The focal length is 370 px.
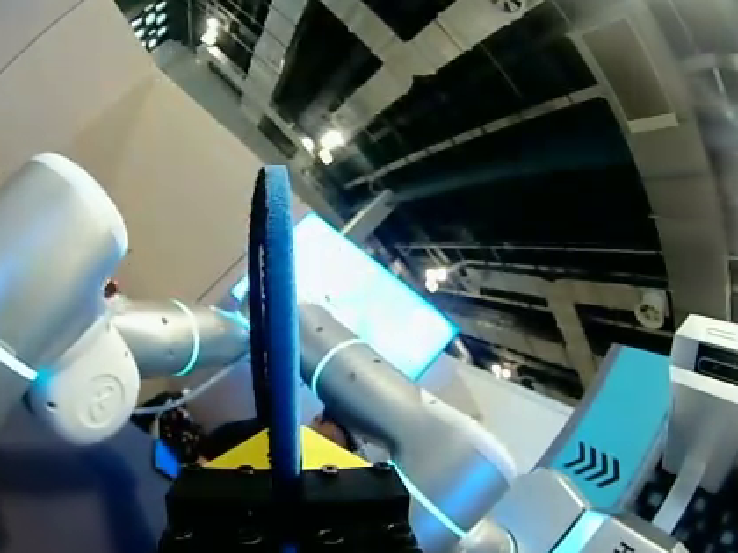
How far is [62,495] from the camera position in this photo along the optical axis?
0.376 metres

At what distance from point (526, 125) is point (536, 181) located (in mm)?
1063

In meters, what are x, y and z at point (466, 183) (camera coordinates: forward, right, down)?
(7.187, 2.014, -1.849)

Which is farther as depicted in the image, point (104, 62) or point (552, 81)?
point (552, 81)

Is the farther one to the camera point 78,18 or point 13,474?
point 78,18

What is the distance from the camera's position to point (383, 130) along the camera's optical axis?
7.596 m

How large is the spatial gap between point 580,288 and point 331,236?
6.484m

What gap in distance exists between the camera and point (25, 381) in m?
0.134

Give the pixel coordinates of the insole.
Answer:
(276, 313)

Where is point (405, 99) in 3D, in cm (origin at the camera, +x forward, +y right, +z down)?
(656.3, 81.3, -337.0)

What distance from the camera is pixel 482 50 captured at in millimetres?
4833

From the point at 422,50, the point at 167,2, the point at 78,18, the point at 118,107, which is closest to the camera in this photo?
the point at 78,18

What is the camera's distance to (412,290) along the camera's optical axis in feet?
5.958

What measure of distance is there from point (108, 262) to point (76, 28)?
7.892ft

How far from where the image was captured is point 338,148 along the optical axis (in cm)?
875.9

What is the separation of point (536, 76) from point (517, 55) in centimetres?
41.7

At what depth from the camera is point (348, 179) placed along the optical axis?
9452 millimetres

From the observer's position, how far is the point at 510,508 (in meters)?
0.472
